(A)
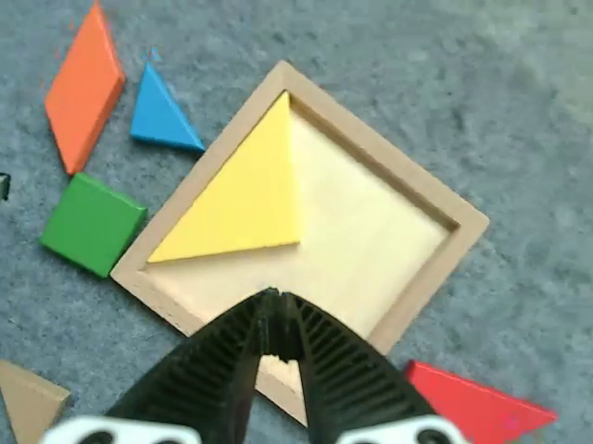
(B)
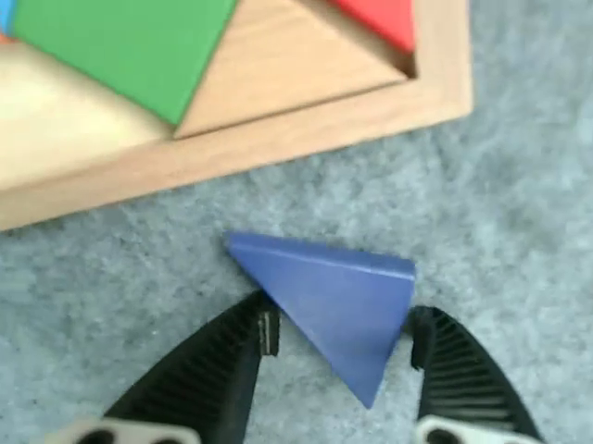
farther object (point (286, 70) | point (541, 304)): point (541, 304)
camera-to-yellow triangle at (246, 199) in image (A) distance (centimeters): 18.3
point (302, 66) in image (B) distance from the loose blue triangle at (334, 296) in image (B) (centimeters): 5.0
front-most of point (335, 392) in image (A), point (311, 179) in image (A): point (335, 392) in image (A)
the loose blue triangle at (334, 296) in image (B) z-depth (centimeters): 9.6
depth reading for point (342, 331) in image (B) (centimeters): 10.0
